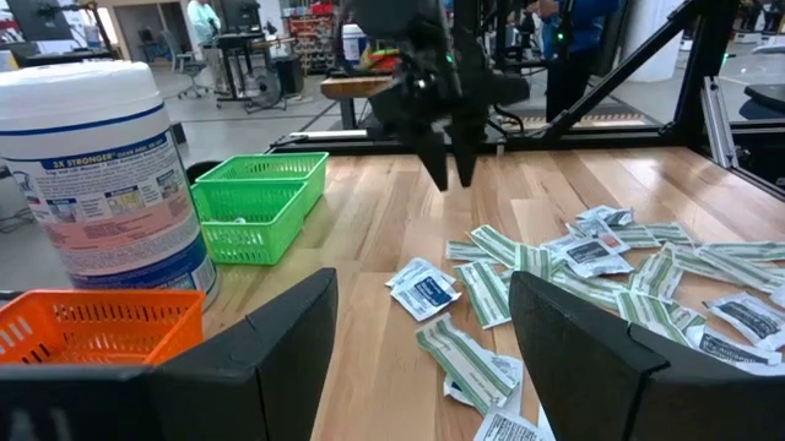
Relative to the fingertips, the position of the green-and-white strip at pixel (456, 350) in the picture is lower.
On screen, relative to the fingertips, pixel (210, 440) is lower.
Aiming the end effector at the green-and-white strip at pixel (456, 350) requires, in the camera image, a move down.
